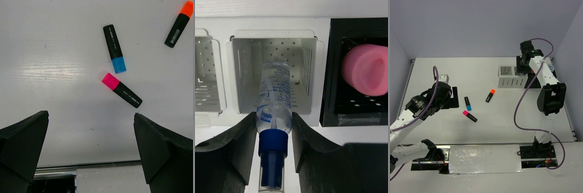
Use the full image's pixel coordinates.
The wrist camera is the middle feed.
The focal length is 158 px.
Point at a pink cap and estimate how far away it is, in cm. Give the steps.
Location: (370, 69)
Endpoints: (367, 95), (376, 45)
Apparent span = √((376 − 367)² + (95 − 45)²) = 51 px
Actual span ≈ 4.1 cm
Depth = focal length × actual span ÷ apparent span = 158 × 4.1 ÷ 51 = 12.7 cm
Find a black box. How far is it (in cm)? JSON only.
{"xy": [333, 72], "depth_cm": 14.8}
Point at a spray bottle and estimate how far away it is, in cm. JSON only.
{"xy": [274, 88], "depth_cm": 15.1}
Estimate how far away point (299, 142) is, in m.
0.08
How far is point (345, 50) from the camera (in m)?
0.15
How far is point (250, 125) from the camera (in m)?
0.11
